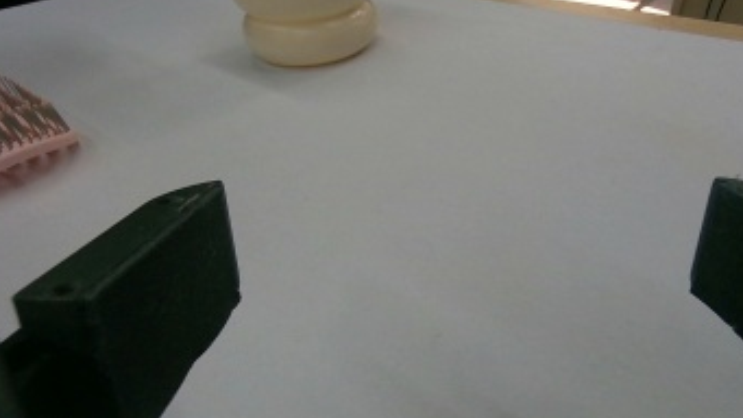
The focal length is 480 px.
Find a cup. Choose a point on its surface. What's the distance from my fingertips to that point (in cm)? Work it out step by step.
Where the fingertips would meet: pixel (468, 233), depth ≈ 11.2 cm
Cup: pixel (301, 11), depth ≈ 32.2 cm
Ahead = object depth - fingertip depth = 32.2 - 11.2 = 21.0 cm
Right of the fingertips ≈ -9.7 cm
Down from the fingertips ≈ -13.9 cm
Total distance = √(ahead² + right² + down²) = √(21.0² + (-9.7)² + (-13.9)²) = 27.0 cm
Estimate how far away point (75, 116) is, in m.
0.310
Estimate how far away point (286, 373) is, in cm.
15.6
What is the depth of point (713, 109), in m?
0.271
